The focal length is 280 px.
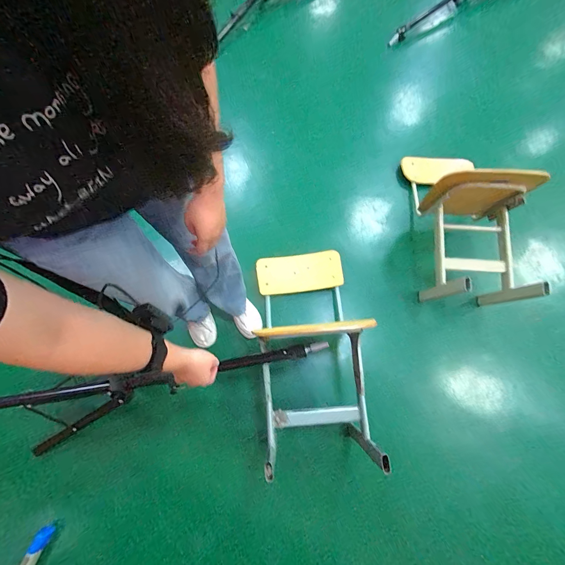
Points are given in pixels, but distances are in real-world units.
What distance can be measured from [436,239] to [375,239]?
0.33 m

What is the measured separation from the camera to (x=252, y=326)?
46.77 inches

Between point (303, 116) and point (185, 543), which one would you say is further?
point (303, 116)

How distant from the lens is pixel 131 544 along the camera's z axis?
104.0 centimetres

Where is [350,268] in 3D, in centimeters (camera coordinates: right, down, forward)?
(35.2, -7.3, 145.4)

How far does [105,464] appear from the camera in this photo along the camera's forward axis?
1.12 metres

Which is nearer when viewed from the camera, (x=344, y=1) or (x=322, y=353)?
(x=322, y=353)

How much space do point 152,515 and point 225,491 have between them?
28.0 cm

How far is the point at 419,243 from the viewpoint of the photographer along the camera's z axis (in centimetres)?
140.8

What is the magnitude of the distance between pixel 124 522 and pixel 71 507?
21.5 centimetres

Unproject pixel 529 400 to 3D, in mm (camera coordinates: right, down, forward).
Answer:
(1079, 514, 1235)

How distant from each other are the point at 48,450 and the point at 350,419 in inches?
44.20

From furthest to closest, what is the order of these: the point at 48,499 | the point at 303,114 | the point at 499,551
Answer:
the point at 303,114
the point at 48,499
the point at 499,551

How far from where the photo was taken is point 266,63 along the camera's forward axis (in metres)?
1.36

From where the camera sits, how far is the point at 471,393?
1.15 meters

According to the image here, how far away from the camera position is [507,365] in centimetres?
132.5

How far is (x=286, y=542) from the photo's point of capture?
3.510 ft

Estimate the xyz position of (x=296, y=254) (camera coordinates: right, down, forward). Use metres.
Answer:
(0.066, -0.127, 1.307)

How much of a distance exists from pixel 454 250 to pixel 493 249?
234 mm

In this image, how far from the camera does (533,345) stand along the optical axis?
1.35 m

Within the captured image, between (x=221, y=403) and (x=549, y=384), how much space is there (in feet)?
4.92

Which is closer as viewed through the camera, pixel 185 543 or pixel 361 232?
pixel 185 543

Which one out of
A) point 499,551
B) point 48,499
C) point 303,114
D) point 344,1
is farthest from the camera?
point 344,1
